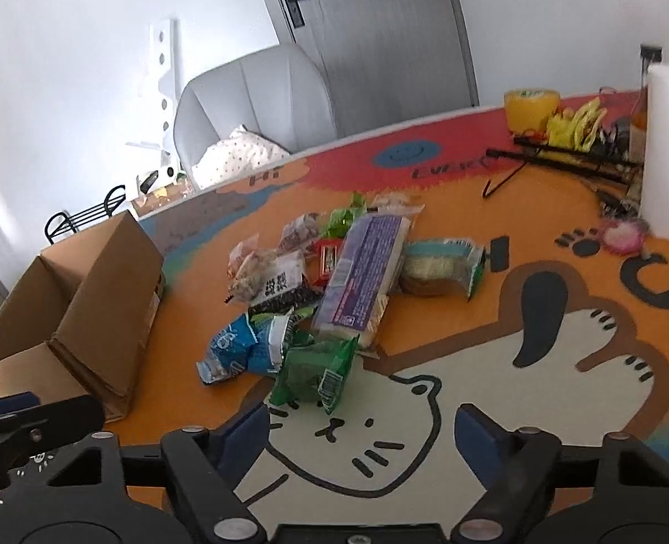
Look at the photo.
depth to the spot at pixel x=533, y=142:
17.2 in.
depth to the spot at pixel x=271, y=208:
20.7 in.
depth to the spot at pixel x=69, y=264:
17.3 in.
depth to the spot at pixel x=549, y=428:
7.8 in.
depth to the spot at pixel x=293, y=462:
9.2 in.
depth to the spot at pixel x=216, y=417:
11.1 in.
